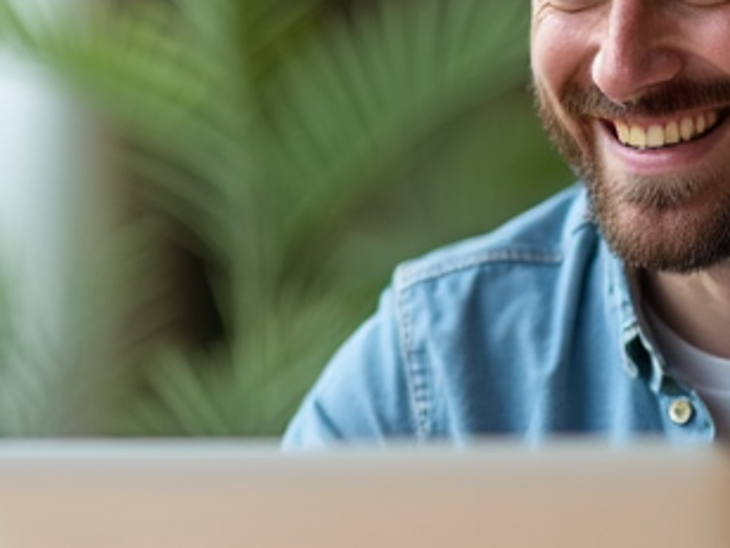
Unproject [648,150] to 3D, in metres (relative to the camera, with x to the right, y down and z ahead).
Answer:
(0.17, -0.07, 1.64)

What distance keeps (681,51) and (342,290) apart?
1.84 metres

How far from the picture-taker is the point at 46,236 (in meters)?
3.90

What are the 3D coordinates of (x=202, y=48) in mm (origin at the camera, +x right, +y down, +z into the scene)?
(-202, -282, 3470)

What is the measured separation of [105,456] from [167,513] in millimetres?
30

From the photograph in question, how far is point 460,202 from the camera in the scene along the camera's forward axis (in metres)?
3.58

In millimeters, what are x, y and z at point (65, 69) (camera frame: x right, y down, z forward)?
(-365, -250, 3416)

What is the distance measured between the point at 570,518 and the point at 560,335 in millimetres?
781

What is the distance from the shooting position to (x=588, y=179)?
1.69 m

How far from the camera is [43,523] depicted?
101cm

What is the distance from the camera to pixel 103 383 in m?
3.71

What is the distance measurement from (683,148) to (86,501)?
0.72 metres

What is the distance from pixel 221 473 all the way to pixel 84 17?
272 centimetres

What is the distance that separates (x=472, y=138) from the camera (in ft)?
11.8

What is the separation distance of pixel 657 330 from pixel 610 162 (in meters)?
0.12

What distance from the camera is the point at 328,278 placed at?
361 cm

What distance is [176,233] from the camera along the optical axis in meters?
4.32

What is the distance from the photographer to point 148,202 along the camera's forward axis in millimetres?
4143
